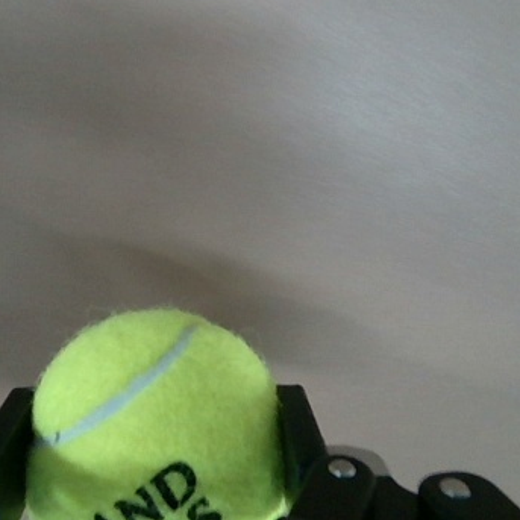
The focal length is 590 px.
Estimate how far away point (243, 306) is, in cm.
19.2
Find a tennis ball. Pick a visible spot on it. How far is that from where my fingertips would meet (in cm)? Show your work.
Where the fingertips would meet: at (157, 410), depth ≈ 16.4 cm
Tennis ball: at (153, 463), depth ≈ 11.5 cm
Ahead = object depth - fingertip depth = 11.5 - 16.4 = -4.9 cm
Right of the fingertips ≈ 0.2 cm
Down from the fingertips ≈ -0.7 cm
Distance = √(ahead² + right² + down²) = √((-4.9)² + 0.2² + (-0.7)²) = 5.0 cm
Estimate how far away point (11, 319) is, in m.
0.195
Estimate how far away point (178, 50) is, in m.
0.178
